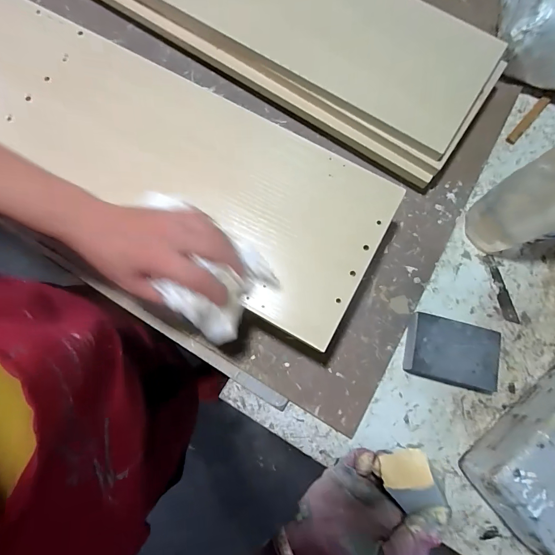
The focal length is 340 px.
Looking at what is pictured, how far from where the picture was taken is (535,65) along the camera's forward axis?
1.554ft

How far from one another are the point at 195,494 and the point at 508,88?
51.66 inches

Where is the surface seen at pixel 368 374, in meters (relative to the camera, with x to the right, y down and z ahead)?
(0.105, 0.112, 0.393)

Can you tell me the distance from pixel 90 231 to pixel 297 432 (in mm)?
299

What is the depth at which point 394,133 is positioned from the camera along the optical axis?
41.3cm

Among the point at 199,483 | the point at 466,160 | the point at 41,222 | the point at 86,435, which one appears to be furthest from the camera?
the point at 199,483

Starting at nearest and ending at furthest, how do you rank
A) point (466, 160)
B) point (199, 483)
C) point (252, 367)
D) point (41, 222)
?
point (41, 222)
point (252, 367)
point (466, 160)
point (199, 483)

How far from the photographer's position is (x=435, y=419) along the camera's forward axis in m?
0.400

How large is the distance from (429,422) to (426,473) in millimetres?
175

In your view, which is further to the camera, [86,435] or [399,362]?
[399,362]

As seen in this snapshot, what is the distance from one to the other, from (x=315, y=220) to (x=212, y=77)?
0.303 metres

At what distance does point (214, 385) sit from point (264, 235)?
89.2 centimetres

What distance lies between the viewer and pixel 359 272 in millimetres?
345

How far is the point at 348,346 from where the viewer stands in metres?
0.401

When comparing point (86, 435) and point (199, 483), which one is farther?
point (199, 483)

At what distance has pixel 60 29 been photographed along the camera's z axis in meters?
0.406

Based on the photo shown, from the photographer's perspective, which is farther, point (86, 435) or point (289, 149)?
point (289, 149)

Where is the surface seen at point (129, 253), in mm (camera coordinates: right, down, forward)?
(-121, -20, 276)

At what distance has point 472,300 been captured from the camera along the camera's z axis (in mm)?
439

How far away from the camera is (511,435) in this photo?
36.0cm

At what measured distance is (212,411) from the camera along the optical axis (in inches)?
47.66

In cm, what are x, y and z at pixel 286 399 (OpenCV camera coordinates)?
(1.0, 13.9, 38.8)

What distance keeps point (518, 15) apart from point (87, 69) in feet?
1.851
